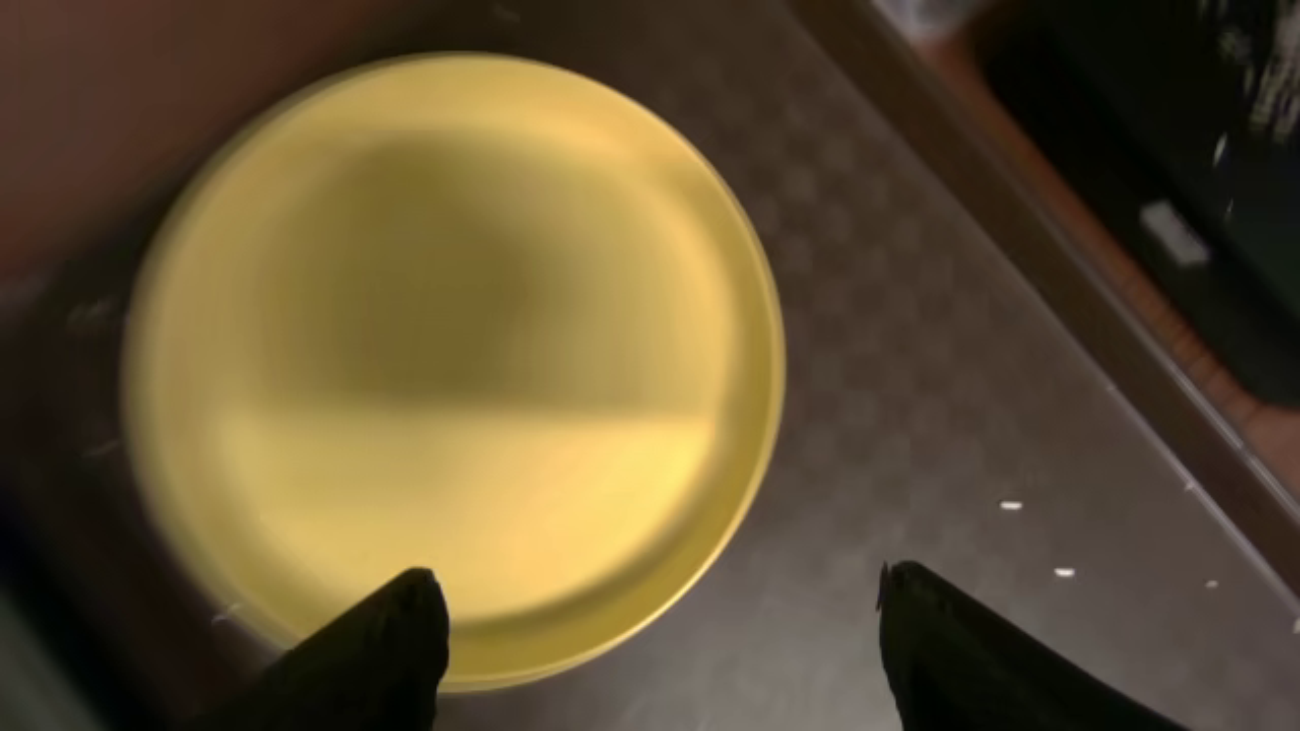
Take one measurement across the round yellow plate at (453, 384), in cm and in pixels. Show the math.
True size ≈ 20.7 cm
Edge pixels: (138, 282), (771, 450)
Size in the image = √((771 − 138)² + (450 − 282)²) = 655 px
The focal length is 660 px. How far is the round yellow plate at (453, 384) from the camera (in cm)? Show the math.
Distance = focal length × true size / size in the image = 660 × 20.7 / 655 = 20.9 cm
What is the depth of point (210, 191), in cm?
19.3
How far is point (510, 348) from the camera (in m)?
0.211
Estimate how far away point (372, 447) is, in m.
0.205
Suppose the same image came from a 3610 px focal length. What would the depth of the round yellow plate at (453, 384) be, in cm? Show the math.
Distance = focal length × true size / size in the image = 3610 × 20.7 / 655 = 114.1 cm
